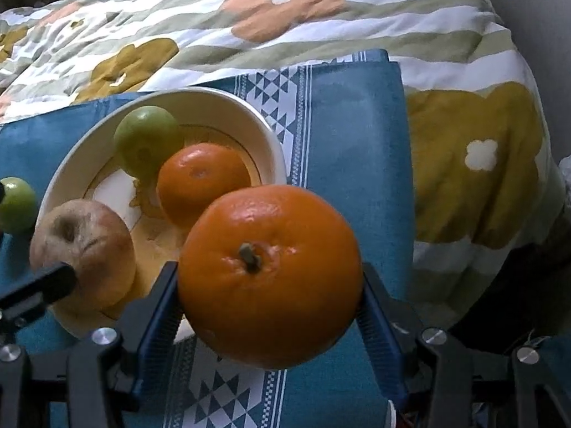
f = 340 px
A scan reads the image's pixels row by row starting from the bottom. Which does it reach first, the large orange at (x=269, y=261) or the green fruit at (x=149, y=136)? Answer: the large orange
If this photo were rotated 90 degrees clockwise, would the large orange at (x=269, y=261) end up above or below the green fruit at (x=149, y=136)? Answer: below
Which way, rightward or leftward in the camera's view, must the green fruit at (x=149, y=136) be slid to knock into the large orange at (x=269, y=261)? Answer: rightward
